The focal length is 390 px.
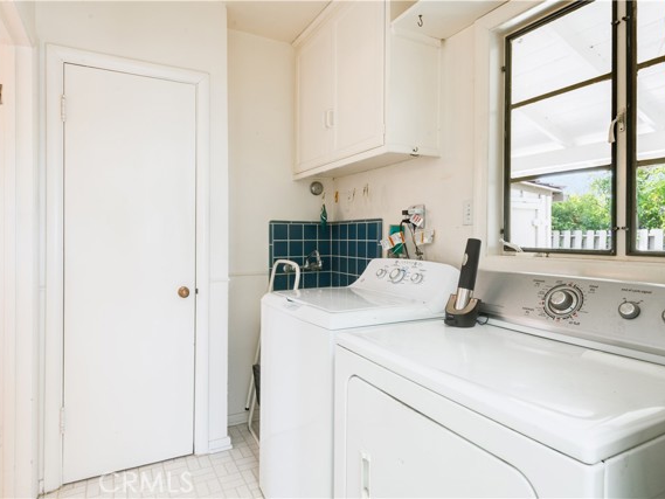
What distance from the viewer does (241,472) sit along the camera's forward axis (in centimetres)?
207

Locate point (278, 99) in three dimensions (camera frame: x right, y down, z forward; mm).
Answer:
(-379, -1049, 2739)

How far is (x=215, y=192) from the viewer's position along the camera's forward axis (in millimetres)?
2268

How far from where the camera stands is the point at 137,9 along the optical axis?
2.05m

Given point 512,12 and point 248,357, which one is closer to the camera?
point 512,12

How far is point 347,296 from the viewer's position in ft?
5.74

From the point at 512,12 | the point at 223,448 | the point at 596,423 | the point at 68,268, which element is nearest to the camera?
the point at 596,423

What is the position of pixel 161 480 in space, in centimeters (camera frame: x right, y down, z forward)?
(-87, 118, 198)

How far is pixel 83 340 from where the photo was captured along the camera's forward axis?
1.96m

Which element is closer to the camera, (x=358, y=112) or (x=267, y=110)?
(x=358, y=112)

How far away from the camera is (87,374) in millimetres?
1972

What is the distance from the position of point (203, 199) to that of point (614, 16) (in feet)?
6.45

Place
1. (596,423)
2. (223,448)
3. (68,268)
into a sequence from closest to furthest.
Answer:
(596,423) < (68,268) < (223,448)

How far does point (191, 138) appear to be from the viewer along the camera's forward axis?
7.19 ft

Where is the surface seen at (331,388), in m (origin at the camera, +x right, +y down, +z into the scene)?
(0.00, 0.46, 1.29)

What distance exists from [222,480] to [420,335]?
1442 millimetres

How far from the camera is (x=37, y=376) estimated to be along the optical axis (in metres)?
1.84

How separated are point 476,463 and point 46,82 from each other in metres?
2.33

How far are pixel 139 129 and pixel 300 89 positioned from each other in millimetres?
1097

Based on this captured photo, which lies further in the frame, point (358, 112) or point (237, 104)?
point (237, 104)

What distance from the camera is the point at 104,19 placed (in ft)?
6.48

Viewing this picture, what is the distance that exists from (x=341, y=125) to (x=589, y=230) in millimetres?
1287

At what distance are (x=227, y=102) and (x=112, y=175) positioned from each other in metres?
0.81
